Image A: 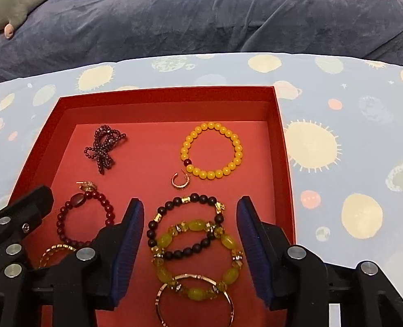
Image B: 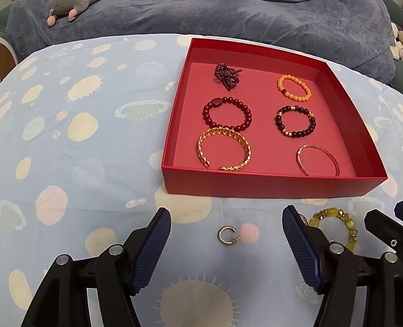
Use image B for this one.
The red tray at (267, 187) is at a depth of 7 in.
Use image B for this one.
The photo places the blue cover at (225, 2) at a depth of 27 in.
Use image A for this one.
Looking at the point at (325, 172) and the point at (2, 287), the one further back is the point at (325, 172).
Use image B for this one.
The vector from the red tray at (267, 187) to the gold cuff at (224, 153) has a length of 3 in.
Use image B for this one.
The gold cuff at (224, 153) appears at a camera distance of 9 in.
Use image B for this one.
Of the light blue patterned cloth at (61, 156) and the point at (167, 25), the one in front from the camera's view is the light blue patterned cloth at (61, 156).
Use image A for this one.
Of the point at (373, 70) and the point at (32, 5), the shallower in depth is the point at (373, 70).
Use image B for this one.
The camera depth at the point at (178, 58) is 13 in.
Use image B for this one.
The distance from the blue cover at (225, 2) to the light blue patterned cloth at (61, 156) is 36 in.
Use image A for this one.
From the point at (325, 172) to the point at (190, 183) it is 5 in.
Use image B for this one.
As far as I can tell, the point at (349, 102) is 9 in from the camera.
